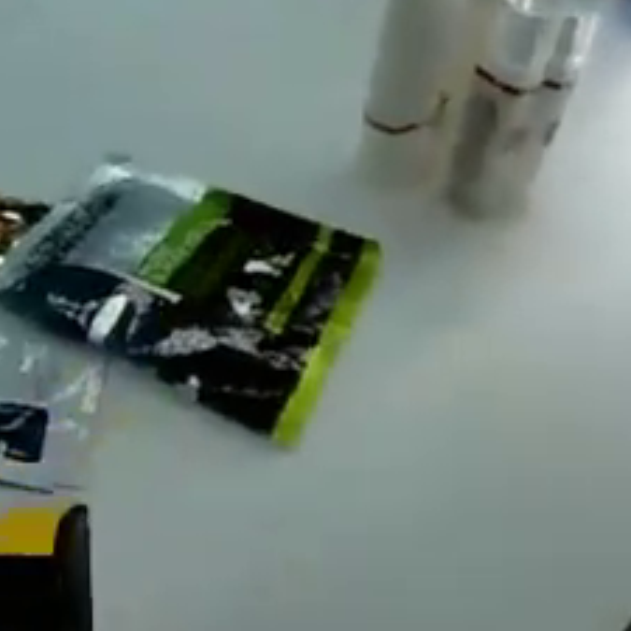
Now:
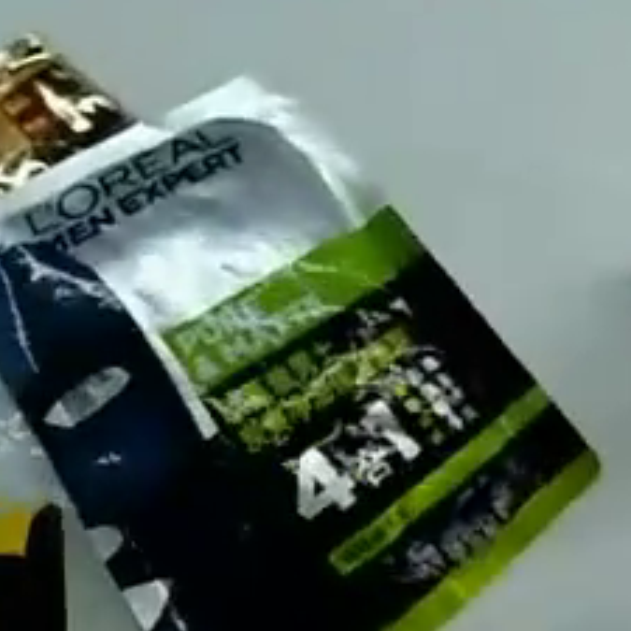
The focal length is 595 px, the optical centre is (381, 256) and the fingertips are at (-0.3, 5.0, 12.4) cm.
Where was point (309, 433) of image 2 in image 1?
[224, 282]
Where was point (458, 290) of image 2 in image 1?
[261, 203]
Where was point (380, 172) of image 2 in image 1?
[195, 176]
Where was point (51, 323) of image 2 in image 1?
[71, 293]
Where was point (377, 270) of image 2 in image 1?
[217, 212]
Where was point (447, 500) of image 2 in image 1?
[308, 286]
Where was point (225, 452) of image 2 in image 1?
[188, 302]
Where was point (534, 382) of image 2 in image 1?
[320, 224]
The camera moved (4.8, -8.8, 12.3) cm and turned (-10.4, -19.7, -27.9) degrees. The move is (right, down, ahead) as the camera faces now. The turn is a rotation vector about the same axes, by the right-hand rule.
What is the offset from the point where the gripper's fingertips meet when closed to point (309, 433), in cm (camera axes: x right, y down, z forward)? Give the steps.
Same point in image 1: (224, 282)
Lens distortion: small
Corrected for the turn = (224, 282) rotated by (10.4, 19.7, 27.9) degrees = (456, 151)
Parallax in y = 151 - 433 = -282 px
Pixels from centre = 151 - 256 = -105 px
Depth = (focal length * move down - pixels from centre * move ahead) / parallax = (595 * (-8.8) - (-105) * 12.3) / (-282) = (-5236 - (-1291.5)) / (-282) = -3944.5 / (-282) = 14.0 cm
Right of the camera: about -1.8 cm
Down from the camera: about 4.3 cm
Offset = (right, down, depth) - fingertips = (-1.8, 4.3, 14.0) - (-0.3, 5.0, 12.4) = (-1.5, -0.7, 1.6) cm
Between the fingers? no
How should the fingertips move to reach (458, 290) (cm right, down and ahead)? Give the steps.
Same point in image 1: (261, 203)
Lens distortion: small
Corrected for the turn = (261, 203) rotated by (10.4, 19.7, 27.9) degrees = (527, 92)
Parallax in y = 92 - 290 = -198 px
Pixels from centre = 92 - 256 = -164 px
Depth = (focal length * move down - pixels from centre * move ahead) / parallax = (595 * (-8.8) - (-164) * 12.3) / (-198) = (-5236 - (-2017.2)) / (-198) = -3218.8 / (-198) = 16.3 cm
Right of the camera = (x - centre x) * depth / focal length = (458 - 381) * 16.3 / 595 = 2.1 cm
Down from the camera = (y - centre y) * depth / focal length = (290 - 256) * 16.3 / 595 = 0.9 cm
Offset = (right, down, depth) - fingertips = (2.1, 0.9, 16.3) - (-0.3, 5.0, 12.4) = (2.4, -4.1, 3.9) cm
Between the fingers? no
